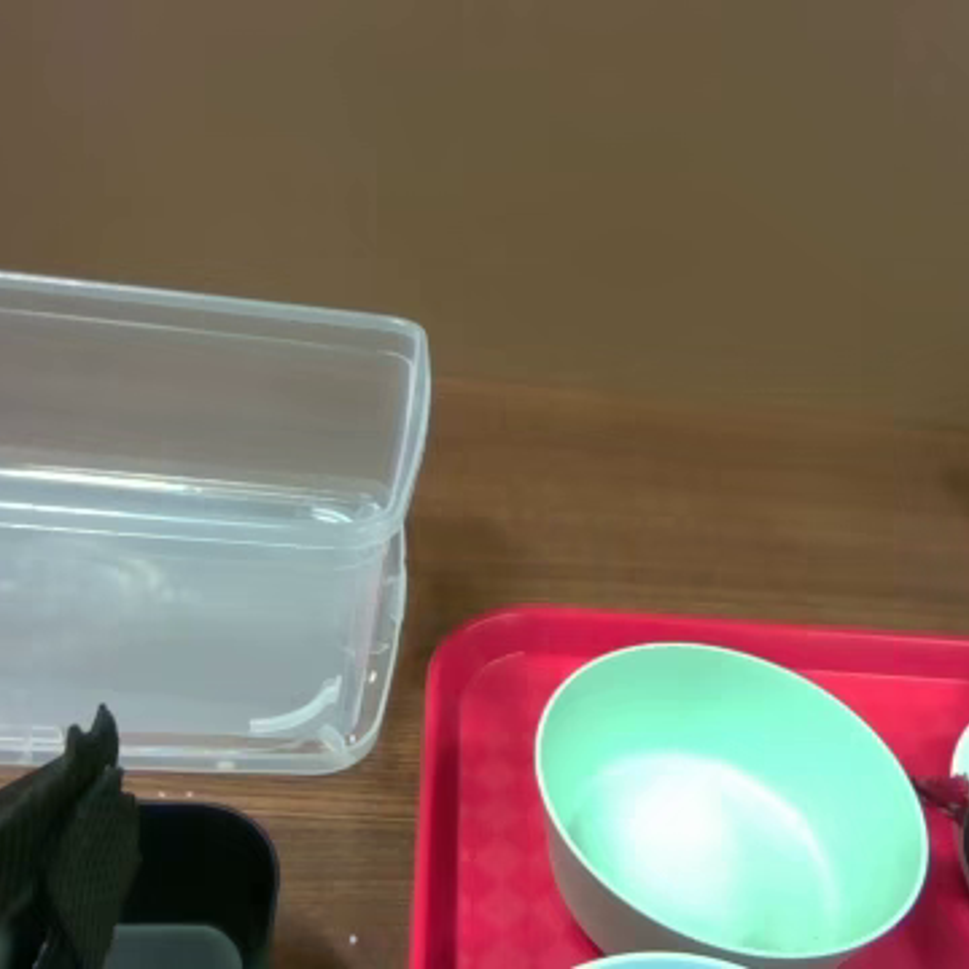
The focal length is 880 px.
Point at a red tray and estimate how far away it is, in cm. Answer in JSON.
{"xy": [916, 682], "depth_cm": 39.5}
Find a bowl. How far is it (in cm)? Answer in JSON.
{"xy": [730, 806], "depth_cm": 31.4}
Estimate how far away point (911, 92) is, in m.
0.548
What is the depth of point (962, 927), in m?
0.288
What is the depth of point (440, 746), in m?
0.313
